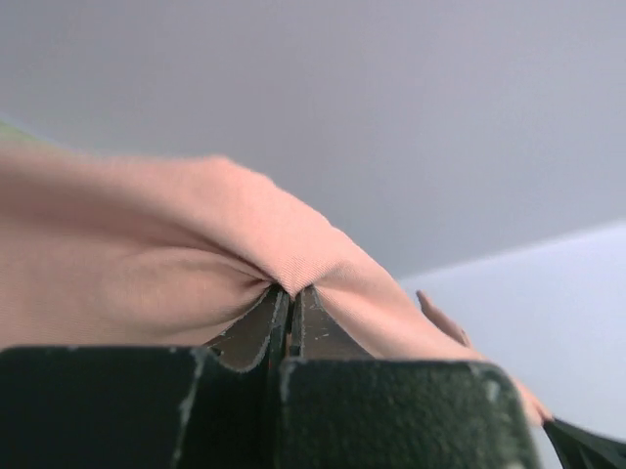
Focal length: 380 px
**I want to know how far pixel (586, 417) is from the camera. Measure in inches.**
29.5

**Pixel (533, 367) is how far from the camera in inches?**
32.6

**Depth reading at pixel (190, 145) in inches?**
21.9

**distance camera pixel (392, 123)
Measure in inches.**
21.2

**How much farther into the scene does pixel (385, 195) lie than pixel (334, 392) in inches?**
26.4

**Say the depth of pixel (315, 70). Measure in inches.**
17.9

